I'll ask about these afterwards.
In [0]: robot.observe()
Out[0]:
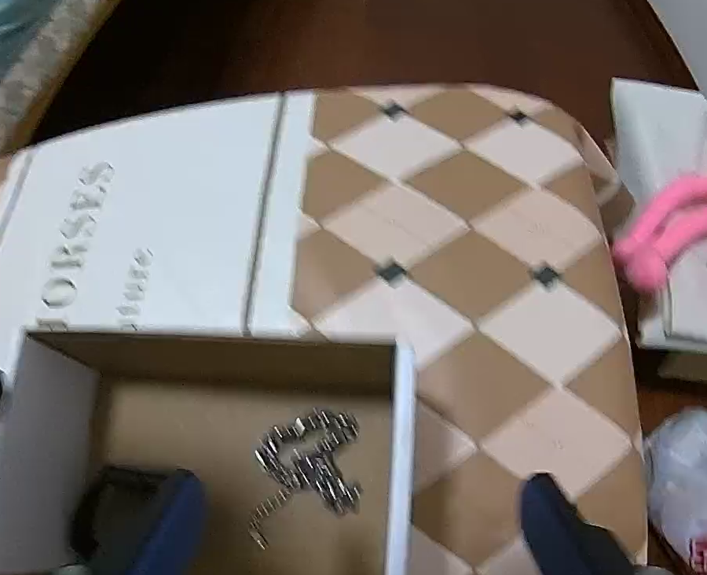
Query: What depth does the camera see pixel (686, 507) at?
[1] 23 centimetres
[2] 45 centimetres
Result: 2
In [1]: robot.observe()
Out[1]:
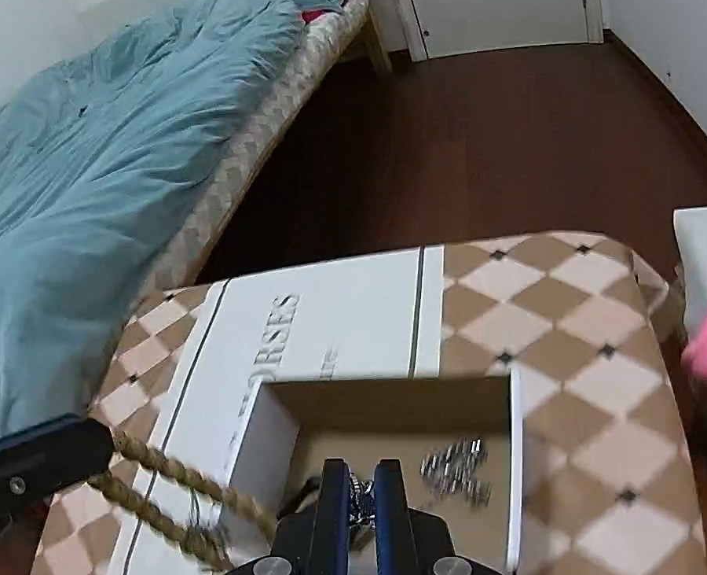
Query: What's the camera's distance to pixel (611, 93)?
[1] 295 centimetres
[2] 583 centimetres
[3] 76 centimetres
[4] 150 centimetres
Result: 4
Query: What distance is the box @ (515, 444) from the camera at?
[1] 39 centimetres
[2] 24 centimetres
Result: 2
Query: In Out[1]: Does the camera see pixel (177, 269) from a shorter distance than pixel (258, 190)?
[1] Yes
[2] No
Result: 1
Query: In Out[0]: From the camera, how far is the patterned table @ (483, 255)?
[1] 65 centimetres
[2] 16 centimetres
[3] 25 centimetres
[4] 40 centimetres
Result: 3
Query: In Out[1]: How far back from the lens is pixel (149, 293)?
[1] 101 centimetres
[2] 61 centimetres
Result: 2
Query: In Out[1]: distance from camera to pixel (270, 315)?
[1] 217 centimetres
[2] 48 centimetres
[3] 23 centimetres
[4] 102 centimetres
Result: 2
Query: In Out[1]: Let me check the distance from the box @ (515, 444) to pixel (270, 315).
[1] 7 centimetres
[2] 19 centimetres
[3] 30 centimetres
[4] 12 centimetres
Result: 3
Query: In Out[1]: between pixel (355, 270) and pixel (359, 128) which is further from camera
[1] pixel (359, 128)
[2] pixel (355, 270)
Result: 1
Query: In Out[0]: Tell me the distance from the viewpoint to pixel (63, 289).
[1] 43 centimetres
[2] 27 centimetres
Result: 2
